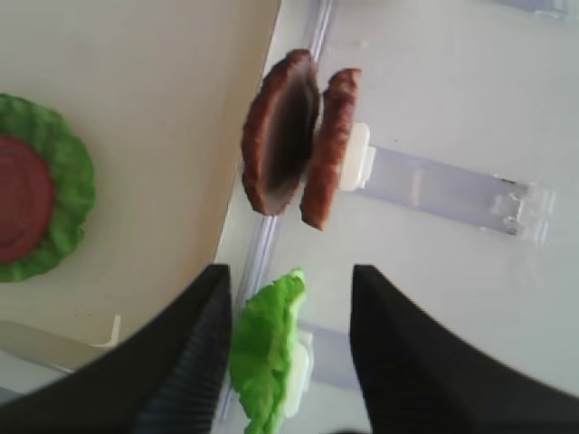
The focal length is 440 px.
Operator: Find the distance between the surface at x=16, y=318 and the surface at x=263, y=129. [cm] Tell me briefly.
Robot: The surface at x=263, y=129 lies at a distance from the surface at x=16, y=318 of about 23 cm.
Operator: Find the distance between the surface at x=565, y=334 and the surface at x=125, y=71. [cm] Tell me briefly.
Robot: The surface at x=125, y=71 lies at a distance from the surface at x=565, y=334 of about 34 cm.
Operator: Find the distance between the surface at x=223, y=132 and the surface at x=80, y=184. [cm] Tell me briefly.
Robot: The surface at x=80, y=184 lies at a distance from the surface at x=223, y=132 of about 10 cm.
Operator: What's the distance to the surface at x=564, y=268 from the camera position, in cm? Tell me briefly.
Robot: Looking through the camera, the surface at x=564, y=268 is about 29 cm away.
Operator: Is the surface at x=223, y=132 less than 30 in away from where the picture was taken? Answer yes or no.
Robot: yes
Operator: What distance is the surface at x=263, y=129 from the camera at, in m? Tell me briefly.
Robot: From the viewpoint of this photo, the surface at x=263, y=129 is 0.21 m away.
